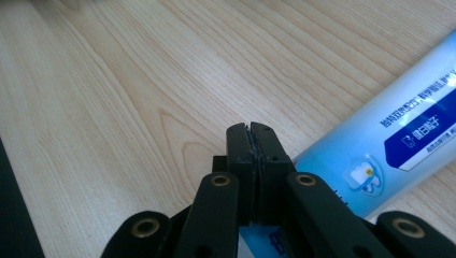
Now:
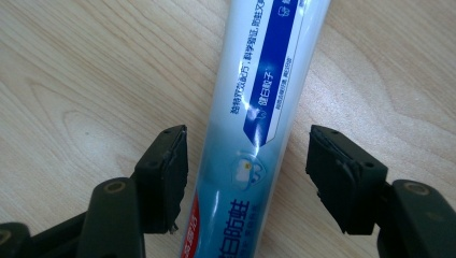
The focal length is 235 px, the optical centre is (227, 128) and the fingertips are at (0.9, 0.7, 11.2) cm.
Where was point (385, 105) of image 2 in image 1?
out of view
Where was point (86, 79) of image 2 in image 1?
[216, 115]
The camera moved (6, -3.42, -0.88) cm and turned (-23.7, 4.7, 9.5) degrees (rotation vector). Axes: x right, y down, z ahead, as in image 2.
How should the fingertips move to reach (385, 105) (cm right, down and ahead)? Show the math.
Match in image 1: out of view, so can't triangulate
Depth ≈ 12.5 cm
Right of the camera = (x - centre x) * depth / focal length = (385 - 227) * 12.5 / 235 = 8.4 cm
Down from the camera = (y - centre y) * depth / focal length = (105 - 128) * 12.5 / 235 = -1.2 cm
Offset = (right, down, depth) - fingertips = (8.4, -1.2, 12.5) - (0.9, 0.7, 11.2) = (7.5, -1.9, 1.3) cm
Would closing now pinch that exact spot? no
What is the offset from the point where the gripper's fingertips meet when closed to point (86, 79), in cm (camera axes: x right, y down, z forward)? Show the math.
Match in image 1: (216, 115)
Lens distortion: small
Without the rotation = (216, 115) rotated by (23.7, -4.7, -9.5) degrees = (183, 13)
Disparity in x = 183 - 86 = 97 px
Pixels from centre = 183 - 227 = -44 px
Depth = (focal length * move right - pixels from centre * move ahead) / disparity = (235 * 6 - (-44) * (-0.88)) / 97 = (1410 - 38.72) / 97 = 1371.28 / 97 = 14.1 cm
Right of the camera ≈ -8.6 cm
Down from the camera ≈ -3.0 cm
Offset = (right, down, depth) - fingertips = (-8.6, -3.0, 14.1) - (0.9, 0.7, 11.2) = (-9.5, -3.7, 2.9) cm
Would closing now pinch that exact spot? no
